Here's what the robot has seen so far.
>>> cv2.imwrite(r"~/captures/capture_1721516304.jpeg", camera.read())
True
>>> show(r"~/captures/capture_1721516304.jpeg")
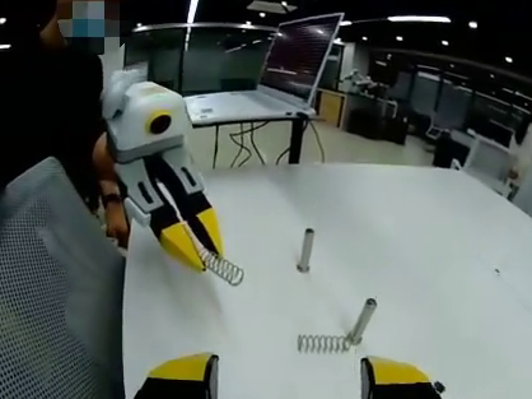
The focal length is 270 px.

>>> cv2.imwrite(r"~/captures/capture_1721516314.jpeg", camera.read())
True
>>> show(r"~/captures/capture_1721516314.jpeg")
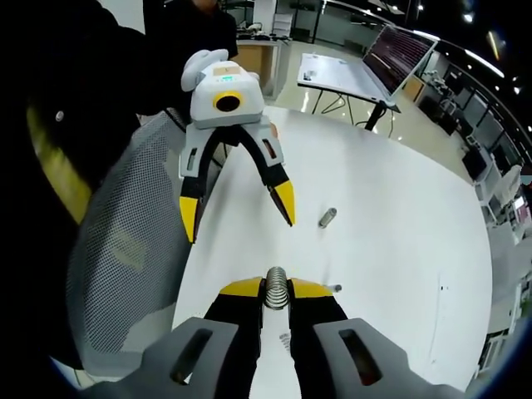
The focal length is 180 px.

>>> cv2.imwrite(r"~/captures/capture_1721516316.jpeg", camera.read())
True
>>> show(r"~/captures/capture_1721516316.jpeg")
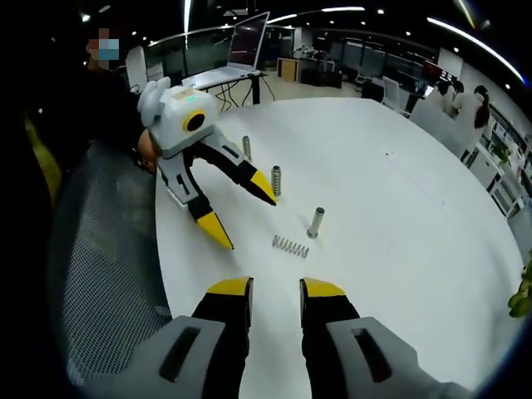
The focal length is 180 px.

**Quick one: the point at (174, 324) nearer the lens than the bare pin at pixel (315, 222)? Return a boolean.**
true

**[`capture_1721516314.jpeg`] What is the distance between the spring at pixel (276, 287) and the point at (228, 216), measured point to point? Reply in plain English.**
Looks like 8.9 inches.

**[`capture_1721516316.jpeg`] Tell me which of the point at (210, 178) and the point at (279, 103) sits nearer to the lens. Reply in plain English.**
The point at (210, 178) is closer to the camera.

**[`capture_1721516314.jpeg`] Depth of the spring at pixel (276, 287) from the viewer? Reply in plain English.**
Close to 4.1 inches.

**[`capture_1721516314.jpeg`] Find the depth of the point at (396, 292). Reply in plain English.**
Maybe 10.0 inches.

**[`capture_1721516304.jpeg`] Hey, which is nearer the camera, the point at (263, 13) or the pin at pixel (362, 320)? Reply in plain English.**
Looks like the pin at pixel (362, 320).

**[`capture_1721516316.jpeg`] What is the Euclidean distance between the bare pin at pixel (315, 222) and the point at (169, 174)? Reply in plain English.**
Roughly 7.5 inches in a straight line.

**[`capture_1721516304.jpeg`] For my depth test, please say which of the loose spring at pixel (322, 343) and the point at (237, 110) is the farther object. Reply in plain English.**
My answer is the point at (237, 110).

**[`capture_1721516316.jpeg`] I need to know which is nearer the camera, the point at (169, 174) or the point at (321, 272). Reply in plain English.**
The point at (169, 174) is nearer the lens.

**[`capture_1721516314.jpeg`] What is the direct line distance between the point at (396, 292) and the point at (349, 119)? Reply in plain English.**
Somewhere around 84.6 inches.

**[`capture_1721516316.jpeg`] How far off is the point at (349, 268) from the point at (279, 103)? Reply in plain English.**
26.1 inches

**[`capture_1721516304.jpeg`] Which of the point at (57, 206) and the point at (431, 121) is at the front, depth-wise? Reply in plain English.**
The point at (57, 206), I think.

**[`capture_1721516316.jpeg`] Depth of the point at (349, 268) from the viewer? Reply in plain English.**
Somewhere near 8.7 inches.

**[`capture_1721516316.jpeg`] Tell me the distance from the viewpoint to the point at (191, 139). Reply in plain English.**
I'd estimate 7.1 inches.

